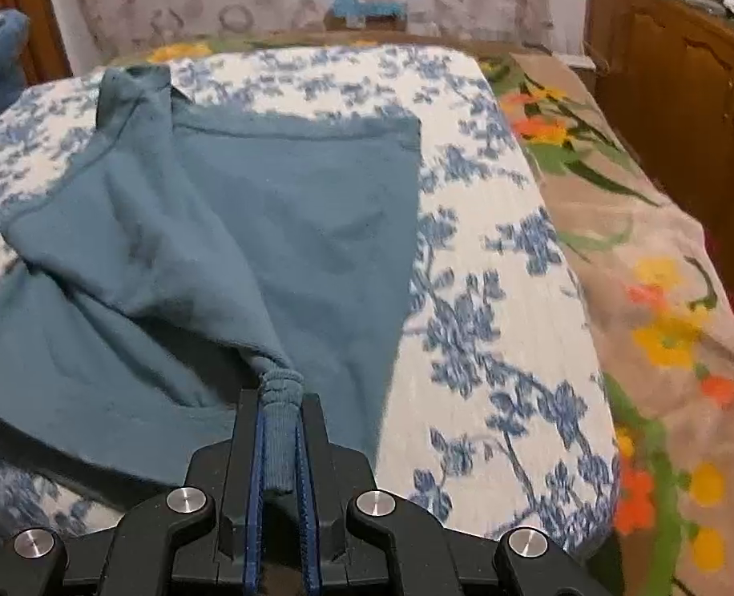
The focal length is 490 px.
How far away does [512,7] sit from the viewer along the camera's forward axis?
1776 mm

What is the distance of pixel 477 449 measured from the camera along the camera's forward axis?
0.166 meters

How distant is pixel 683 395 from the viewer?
0.452 meters

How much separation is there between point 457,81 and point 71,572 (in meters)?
0.422

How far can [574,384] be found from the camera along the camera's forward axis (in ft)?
0.600

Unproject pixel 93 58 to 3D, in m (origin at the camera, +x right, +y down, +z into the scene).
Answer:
(-1.313, -1.202, 1.963)

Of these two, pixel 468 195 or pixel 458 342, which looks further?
pixel 468 195

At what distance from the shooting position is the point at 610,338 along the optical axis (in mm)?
519

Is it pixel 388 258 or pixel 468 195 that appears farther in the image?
pixel 468 195

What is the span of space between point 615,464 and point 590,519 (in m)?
0.025

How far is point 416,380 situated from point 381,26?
6.078 ft

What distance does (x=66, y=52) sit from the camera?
1867 mm

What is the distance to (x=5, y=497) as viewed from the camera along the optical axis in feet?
0.462

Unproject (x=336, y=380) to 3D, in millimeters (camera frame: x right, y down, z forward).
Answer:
(-11, 30, 181)

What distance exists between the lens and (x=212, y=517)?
2.83 inches

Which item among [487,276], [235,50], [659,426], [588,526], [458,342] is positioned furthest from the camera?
[235,50]

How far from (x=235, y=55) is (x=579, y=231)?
0.508 meters

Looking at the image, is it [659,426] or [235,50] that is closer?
[659,426]

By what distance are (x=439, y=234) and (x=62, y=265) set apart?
0.187m

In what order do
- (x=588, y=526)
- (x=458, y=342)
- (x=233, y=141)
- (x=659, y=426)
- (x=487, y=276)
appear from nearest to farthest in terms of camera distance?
1. (x=588, y=526)
2. (x=458, y=342)
3. (x=487, y=276)
4. (x=233, y=141)
5. (x=659, y=426)

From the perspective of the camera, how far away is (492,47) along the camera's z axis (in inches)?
51.78

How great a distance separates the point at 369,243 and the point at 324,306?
45 millimetres

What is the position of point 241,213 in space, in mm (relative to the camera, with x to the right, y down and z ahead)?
(-65, -44, 249)
